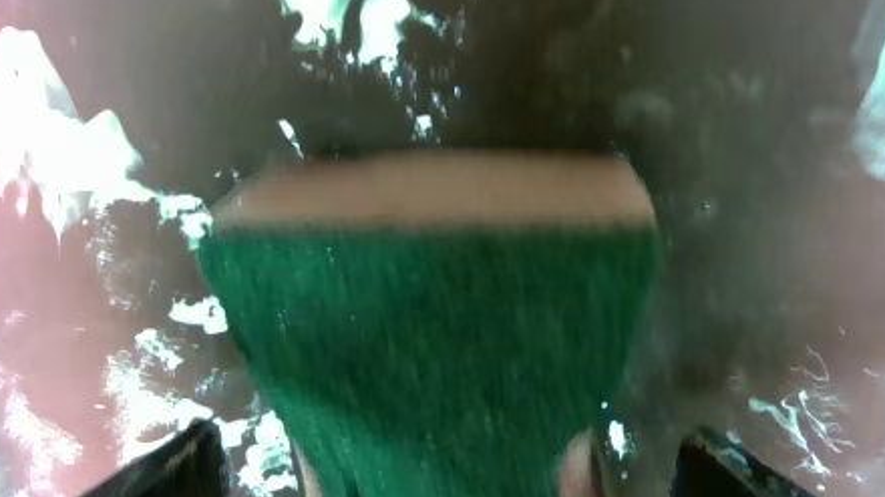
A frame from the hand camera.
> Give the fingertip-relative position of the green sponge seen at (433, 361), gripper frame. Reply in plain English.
Seen from the gripper's frame, the fingertips reach the green sponge seen at (433, 361) by moving 0.1 centimeters left, 2.1 centimeters up and 0.5 centimeters back.
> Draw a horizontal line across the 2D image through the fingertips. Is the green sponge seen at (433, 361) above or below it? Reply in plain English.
In the 2D image, the green sponge seen at (433, 361) is above the fingertips.
